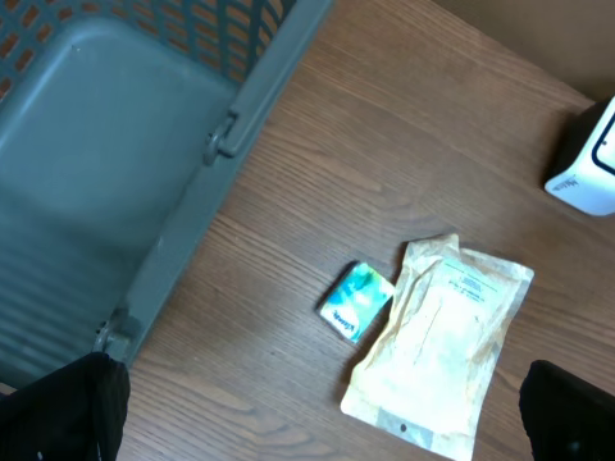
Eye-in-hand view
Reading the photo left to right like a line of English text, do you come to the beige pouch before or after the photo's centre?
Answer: After
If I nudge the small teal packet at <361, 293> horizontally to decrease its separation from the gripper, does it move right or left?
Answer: Left
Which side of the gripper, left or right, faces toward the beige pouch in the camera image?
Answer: Right
